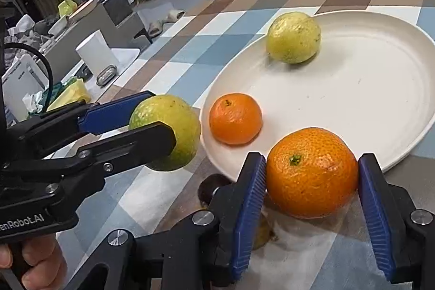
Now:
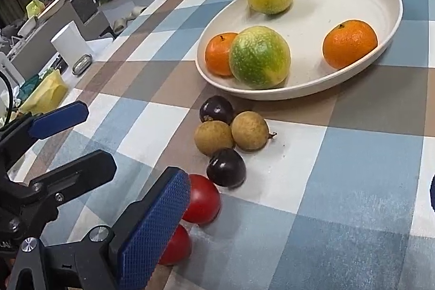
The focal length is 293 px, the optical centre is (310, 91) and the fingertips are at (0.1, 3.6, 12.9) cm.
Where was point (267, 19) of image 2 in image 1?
[287, 69]
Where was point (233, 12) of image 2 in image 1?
[251, 55]
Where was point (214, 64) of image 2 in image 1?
[217, 131]
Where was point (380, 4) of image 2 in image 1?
[419, 62]
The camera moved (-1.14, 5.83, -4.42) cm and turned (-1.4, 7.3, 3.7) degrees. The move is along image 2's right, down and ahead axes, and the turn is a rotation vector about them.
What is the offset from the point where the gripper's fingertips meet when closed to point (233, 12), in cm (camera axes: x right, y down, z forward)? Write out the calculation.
Same point in image 1: (251, 55)
Lens distortion: too large to triangulate
Estimated depth: about 34.1 cm
Right of the camera: about -9.5 cm
Down from the camera: about -9.7 cm
Offset = (right, down, depth) - fingertips = (-9.5, -9.7, 34.1) - (0.1, 3.6, 12.9) = (-9.6, -13.3, 21.2) cm
Between the fingers? no
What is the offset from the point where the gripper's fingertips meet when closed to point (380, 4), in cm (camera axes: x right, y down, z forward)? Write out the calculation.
Same point in image 1: (419, 62)
Lens distortion: too large to triangulate
Estimated depth: about 29.6 cm
Right of the camera: about 7.4 cm
Down from the camera: about -9.3 cm
Offset = (right, down, depth) - fingertips = (7.4, -9.3, 29.6) - (0.1, 3.6, 12.9) = (7.3, -12.9, 16.7) cm
Between the fingers? no
